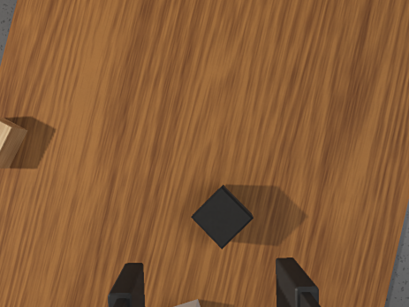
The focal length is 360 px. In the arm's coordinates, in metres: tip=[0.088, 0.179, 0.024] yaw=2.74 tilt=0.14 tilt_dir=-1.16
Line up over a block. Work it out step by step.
Block: at (222, 217)
Going straight down, the gripper lands at: (218, 243)
Gap right in the image ≈ 0.003 m
Gap up in the image ≈ 0.016 m
Image right, in the arm's axes = (cos(yaw), sin(yaw)) = (cos(2.74), sin(2.74)) = (-0.920, 0.391)
Image up, in the arm's axes = (-sin(yaw), cos(yaw)) = (-0.391, -0.920)
Move = gap right · image right + gap up · image up = 0.003 · (-0.920, 0.391) + 0.016 · (-0.391, -0.920) = (-0.009, -0.014) m
Target = tip + move = (0.088, 0.179) + (-0.009, -0.014) = (0.079, 0.165) m
Length of the move = √((-0.009)² + (-0.014)²) = 0.017 m
Lined up already (within 0.02 m)? 0.017 < 0.02, so yes
